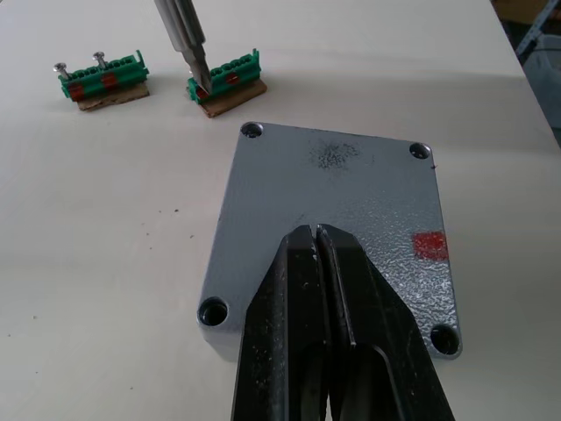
I'd like the distance from the camera to the lid seen at <334, 192>. (in centimetres) Round it. Answer in a sentence.
The lid seen at <334, 192> is at a depth of 12 centimeters.
Which has the larger depth value, the green block seen at <230, 81> or the spot at pixel <232, 199>? Answer in a sentence.
As for the green block seen at <230, 81> and the spot at pixel <232, 199>, the farther away is the green block seen at <230, 81>.
Note to self: check how much farther the spot at pixel <486, 40> is from the camera than the spot at pixel <233, 87>. (in centimetres) Round it. Answer in a sentence.
The distance from the camera to the spot at pixel <486, 40> exceeds that to the spot at pixel <233, 87> by 6 centimeters.
How far away does the spot at pixel <232, 122> sit from the point where this was shot, in centimetres? Round it. Answer in a sentence.
The z-distance from the camera to the spot at pixel <232, 122> is 21 centimeters.
